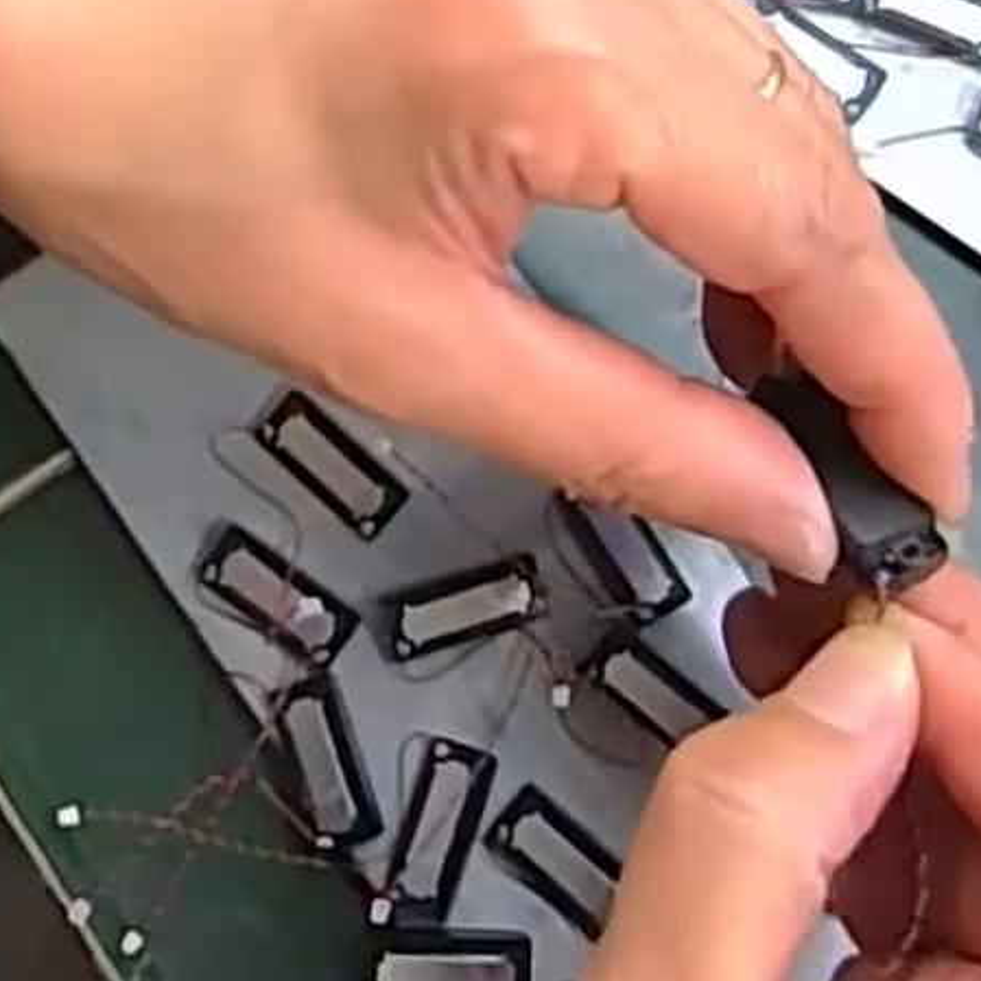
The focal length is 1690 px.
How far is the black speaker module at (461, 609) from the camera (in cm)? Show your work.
Opposite edges: (378, 636), (543, 585)
Physical size ≈ 2.9 cm
Size in the image = √((543 - 378)² + (636 - 585)²) = 173 px
Depth = focal length × physical size / size in the image = 1690 × 2.9 / 173 = 28.3 cm
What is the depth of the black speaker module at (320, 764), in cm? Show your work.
Opposite edges: (293, 682), (353, 853)
Physical size ≈ 3.0 cm
Size in the image = √((353 - 293)² + (853 - 682)²) = 181 px
Depth = focal length × physical size / size in the image = 1690 × 3.0 / 181 = 28.0 cm
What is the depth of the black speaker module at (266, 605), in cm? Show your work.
Opposite edges: (203, 547), (343, 648)
Physical size ≈ 2.9 cm
Size in the image = √((343 - 203)² + (648 - 547)²) = 173 px
Depth = focal length × physical size / size in the image = 1690 × 2.9 / 173 = 28.3 cm
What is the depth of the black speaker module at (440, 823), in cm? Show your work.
Opposite edges: (459, 741), (400, 932)
Physical size ≈ 3.2 cm
Size in the image = √((459 - 400)² + (932 - 741)²) = 200 px
Depth = focal length × physical size / size in the image = 1690 × 3.2 / 200 = 27.0 cm
